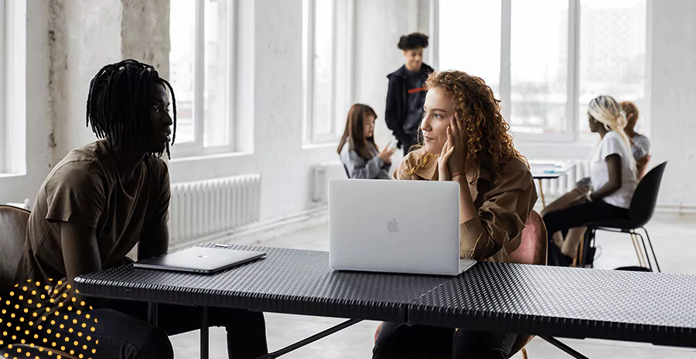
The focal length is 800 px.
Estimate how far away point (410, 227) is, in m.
1.930
